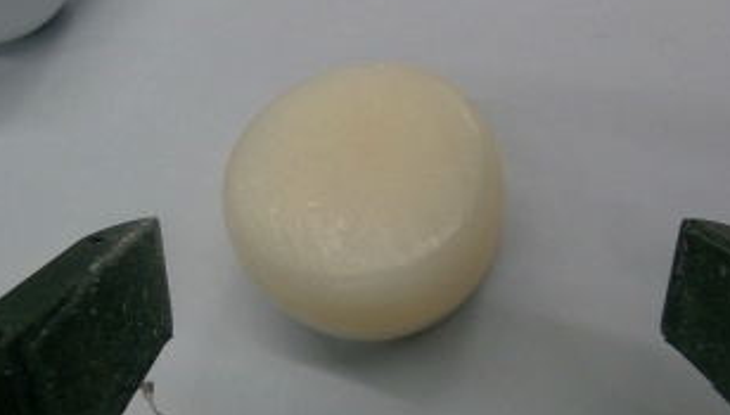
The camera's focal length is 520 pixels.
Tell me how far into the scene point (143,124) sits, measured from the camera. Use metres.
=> Its depth is about 0.18m.
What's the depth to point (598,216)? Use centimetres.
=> The depth is 13cm.
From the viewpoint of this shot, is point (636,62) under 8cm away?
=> no
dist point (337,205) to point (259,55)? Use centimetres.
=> Estimated: 10cm.
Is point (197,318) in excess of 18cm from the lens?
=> no
